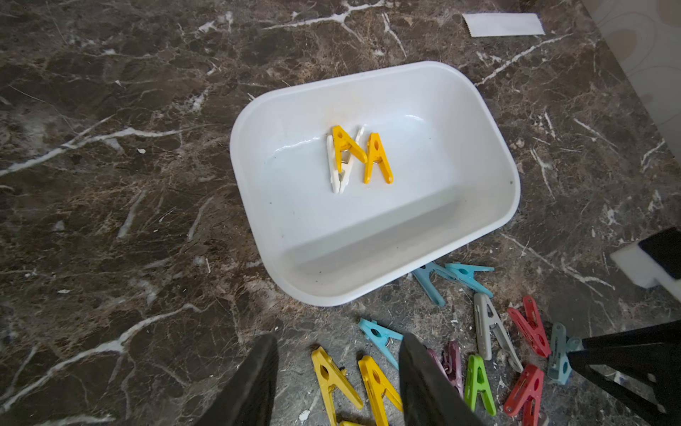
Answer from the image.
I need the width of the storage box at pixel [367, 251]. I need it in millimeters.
I'd say 162 millimeters.
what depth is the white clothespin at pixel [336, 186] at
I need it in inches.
9.5 inches, roughly.
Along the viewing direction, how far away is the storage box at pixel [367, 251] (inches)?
About 9.5 inches.
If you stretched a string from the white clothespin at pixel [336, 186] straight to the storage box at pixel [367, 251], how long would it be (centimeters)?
~6.9 centimeters
